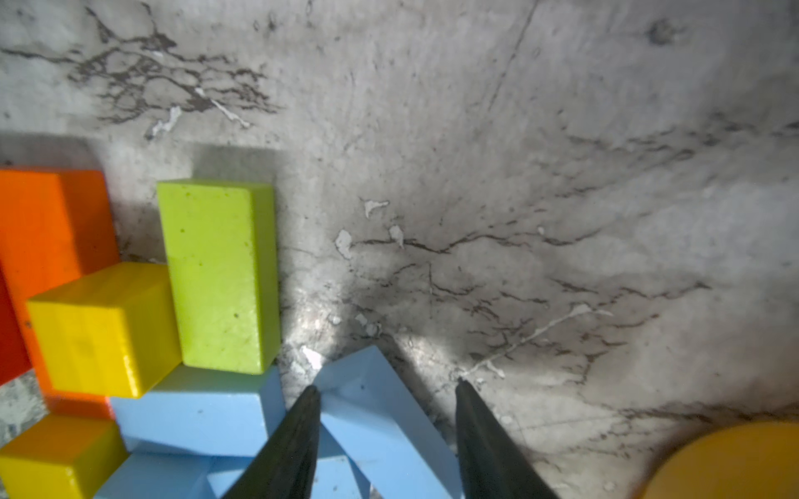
gripper-frame offset to the slanted blue bar at column 380, row 419? Answer in a sentence.
Your fingertips get to the slanted blue bar at column 380, row 419 if you move the hand 0.4 centimeters to the left, 0.1 centimeters down and 0.5 centimeters back.
